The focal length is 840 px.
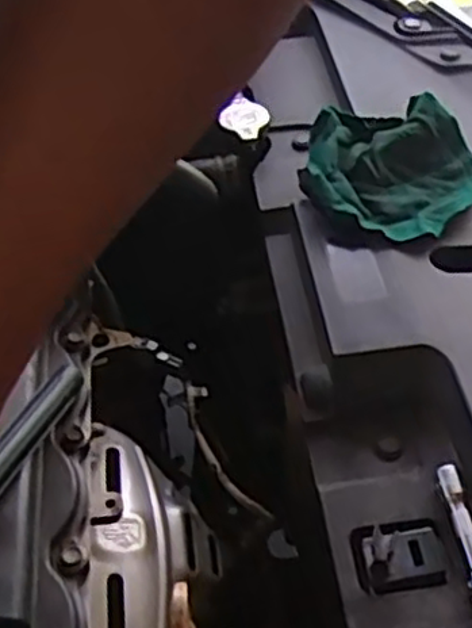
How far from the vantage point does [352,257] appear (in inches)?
23.42

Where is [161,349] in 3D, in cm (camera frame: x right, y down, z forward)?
(-6.2, 3.0, 70.8)

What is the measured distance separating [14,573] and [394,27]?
2.004 ft

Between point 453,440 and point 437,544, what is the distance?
0.231 feet

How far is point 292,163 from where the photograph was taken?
2.297 feet

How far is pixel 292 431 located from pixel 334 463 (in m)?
0.203

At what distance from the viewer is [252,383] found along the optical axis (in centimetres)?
70.6

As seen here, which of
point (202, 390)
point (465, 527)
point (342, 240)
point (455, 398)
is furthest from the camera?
point (202, 390)

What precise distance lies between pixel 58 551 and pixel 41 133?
11.05 inches

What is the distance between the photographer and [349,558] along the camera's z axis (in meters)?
0.478

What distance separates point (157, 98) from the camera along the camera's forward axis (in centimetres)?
25.9

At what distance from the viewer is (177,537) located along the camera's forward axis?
595 millimetres

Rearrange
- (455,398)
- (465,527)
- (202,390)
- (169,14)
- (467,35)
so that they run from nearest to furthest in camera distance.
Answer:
1. (169,14)
2. (465,527)
3. (455,398)
4. (202,390)
5. (467,35)

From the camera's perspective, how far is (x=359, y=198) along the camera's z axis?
24.07 inches

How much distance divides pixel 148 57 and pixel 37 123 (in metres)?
0.040

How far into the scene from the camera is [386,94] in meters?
0.758

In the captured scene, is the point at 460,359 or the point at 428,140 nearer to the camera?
the point at 460,359

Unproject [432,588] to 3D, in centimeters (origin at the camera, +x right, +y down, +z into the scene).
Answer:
(10.8, 15.0, 46.2)

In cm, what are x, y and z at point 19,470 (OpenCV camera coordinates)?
(-11.5, 8.3, 45.4)

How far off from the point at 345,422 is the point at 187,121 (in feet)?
1.007

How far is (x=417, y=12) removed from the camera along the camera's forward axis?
0.795 m

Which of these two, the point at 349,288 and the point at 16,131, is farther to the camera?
the point at 349,288

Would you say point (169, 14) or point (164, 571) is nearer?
point (169, 14)
